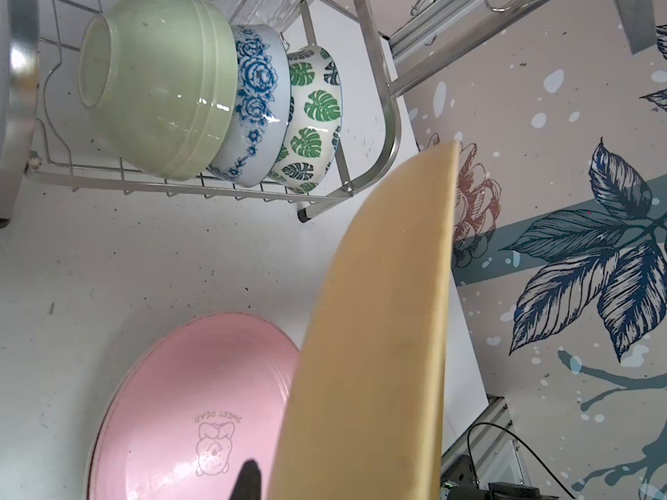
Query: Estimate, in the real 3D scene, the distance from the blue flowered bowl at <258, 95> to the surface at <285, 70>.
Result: approx. 2.7cm
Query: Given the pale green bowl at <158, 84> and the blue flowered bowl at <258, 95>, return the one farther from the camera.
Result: the blue flowered bowl
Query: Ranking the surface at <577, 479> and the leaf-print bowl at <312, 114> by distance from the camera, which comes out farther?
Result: the surface at <577, 479>
